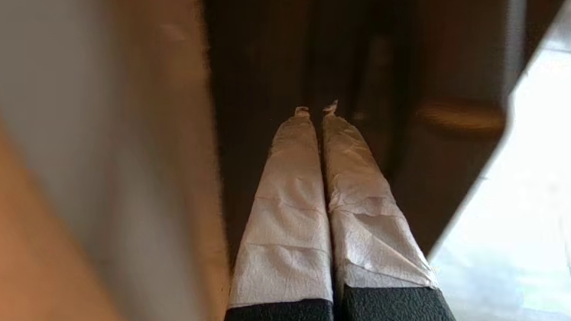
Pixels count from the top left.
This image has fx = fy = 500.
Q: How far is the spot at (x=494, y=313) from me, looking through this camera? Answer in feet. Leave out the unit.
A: 3.9
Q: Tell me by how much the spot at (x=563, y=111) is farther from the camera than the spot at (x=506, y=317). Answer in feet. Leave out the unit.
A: 1.4
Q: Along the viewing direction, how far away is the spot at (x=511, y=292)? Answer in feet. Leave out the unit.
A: 4.0
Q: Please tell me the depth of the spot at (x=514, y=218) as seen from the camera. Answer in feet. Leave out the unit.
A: 4.5
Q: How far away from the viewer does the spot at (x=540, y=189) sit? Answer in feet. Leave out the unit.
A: 4.7
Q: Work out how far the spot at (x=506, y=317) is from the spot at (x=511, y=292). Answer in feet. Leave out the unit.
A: 0.2
